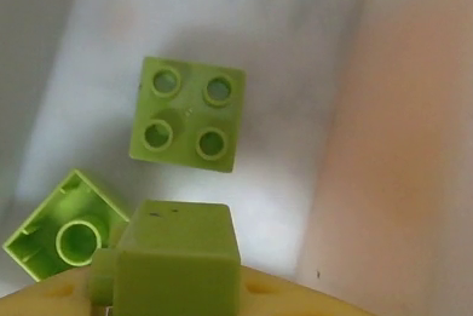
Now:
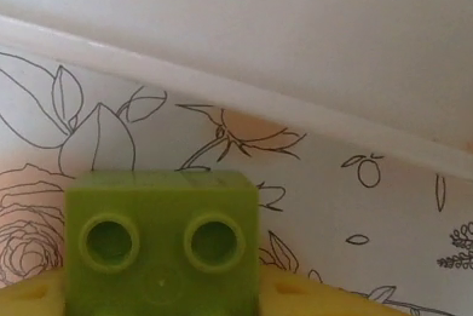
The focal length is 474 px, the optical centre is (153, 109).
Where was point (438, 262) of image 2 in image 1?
out of view
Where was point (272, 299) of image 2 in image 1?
on the gripper
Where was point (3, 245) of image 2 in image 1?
out of view
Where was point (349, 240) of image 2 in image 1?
out of view
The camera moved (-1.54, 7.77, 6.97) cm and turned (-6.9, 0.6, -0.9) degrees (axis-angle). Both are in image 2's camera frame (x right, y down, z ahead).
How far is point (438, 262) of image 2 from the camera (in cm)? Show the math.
Match in image 1: out of view, so can't triangulate
Depth ≈ 9.4 cm
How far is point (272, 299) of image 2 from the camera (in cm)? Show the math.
Match in image 1: it moves with the camera, so can't triangulate
Depth ≈ 7.5 cm
